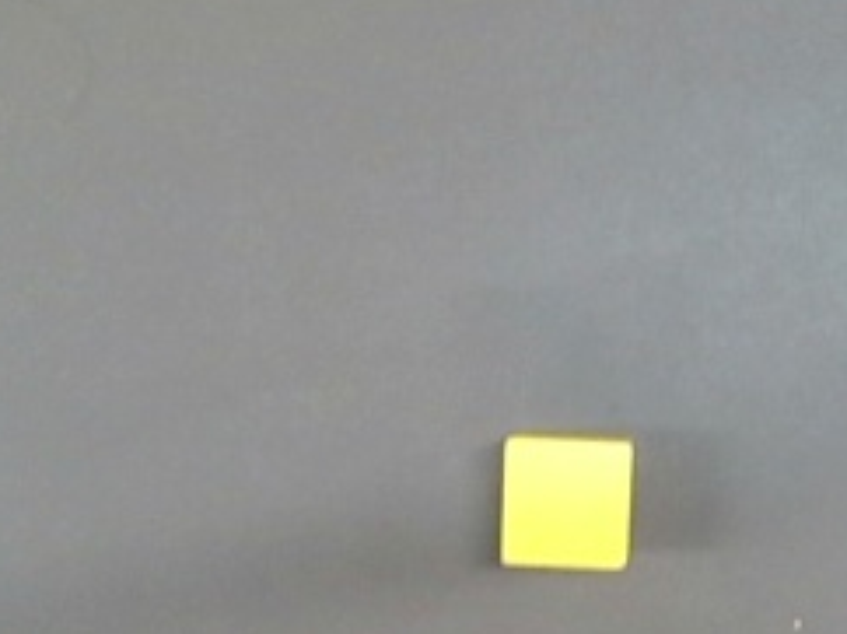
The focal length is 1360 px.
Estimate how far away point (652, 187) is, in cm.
56.0
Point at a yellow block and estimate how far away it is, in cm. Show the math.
Position in the image: (565, 481)
Edge pixels: (564, 569), (570, 439)
Size in the image = √((570 − 564)² + (569 − 439)²) = 130 px
Physical size ≈ 5.0 cm
Distance = focal length × physical size / size in the image = 1360 × 5.0 / 130 = 52.3 cm
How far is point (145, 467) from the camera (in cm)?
57.8
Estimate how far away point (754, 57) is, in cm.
55.3
